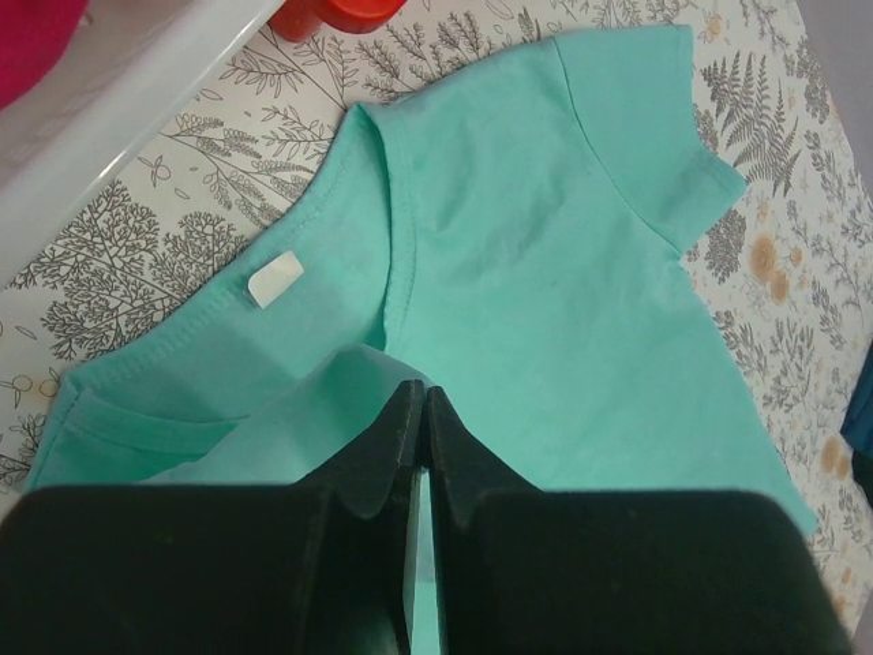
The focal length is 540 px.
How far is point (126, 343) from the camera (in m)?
0.220
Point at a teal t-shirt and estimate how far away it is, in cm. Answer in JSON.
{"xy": [493, 225], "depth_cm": 30.8}
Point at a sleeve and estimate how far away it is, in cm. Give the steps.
Pixel: (629, 75)
Opposite edges: (618, 31), (694, 243)
Size in the image = √((694 − 618)² + (243 − 31)²) = 225 px
Physical size ≈ 15.1 cm
Depth = focal length × physical size / size in the image = 540 × 15.1 / 225 = 36.2 cm
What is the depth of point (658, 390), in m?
0.397
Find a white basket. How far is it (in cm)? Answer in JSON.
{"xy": [131, 67], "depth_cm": 12.4}
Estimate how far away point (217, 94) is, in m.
0.228
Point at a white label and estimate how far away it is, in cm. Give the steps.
Pixel: (280, 273)
Opposite edges: (253, 297), (296, 258)
Size in the image = √((296 − 253)² + (297 − 258)²) = 58 px
Physical size ≈ 2.7 cm
Depth = focal length × physical size / size in the image = 540 × 2.7 / 58 = 25.1 cm
